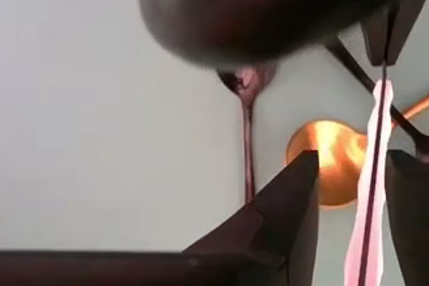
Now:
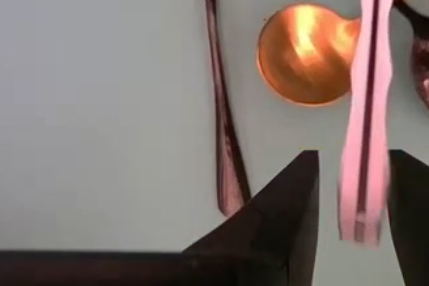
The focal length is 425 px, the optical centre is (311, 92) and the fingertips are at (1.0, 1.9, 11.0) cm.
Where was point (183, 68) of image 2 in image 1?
[220, 166]
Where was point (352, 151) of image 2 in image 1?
[360, 248]
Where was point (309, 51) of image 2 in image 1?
[327, 159]
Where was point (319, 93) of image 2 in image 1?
[334, 196]
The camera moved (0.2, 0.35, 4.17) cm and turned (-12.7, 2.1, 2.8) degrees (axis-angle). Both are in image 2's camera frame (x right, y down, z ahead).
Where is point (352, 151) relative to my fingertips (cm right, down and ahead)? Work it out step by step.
In image 1: (360, 248)
Lens distortion: small
With the camera's turn undone = (360, 248) rotated by (12.7, -2.1, -2.8) degrees = (347, 145)
Shift in y = 145 - 151 = -6 px, too small to triangulate
Depth by eye ≈ 10.6 cm
Right of the camera = (x - centre x) · depth / focal length = (352 - 311) · 10.6 / 425 = 1.0 cm
Down from the camera = (y - centre y) · depth / focal length = (151 - 92) · 10.6 / 425 = 1.5 cm
Offset = (right, down, depth) - fingertips = (1.0, 1.5, 10.6) - (1.0, 1.9, 11.0) = (0.0, -0.4, -0.4) cm
Between the fingers? yes
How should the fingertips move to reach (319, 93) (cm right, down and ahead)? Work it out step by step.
In image 1: (334, 196)
Lens distortion: small
With the camera's turn undone = (334, 196) rotated by (12.7, -2.1, -2.8) degrees = (321, 99)
Shift in y = 99 - 93 = 6 px, too small to triangulate
Depth by eye ≈ 19.0 cm
Right of the camera = (x - centre x) · depth / focal length = (319 - 311) · 19.0 / 425 = 0.4 cm
Down from the camera = (y - centre y) · depth / focal length = (93 - 92) · 19.0 / 425 = 0.0 cm
Offset = (right, down, depth) - fingertips = (0.4, 0.0, 19.0) - (1.0, 1.9, 11.0) = (-0.6, -1.9, 8.0) cm
Between the fingers? no
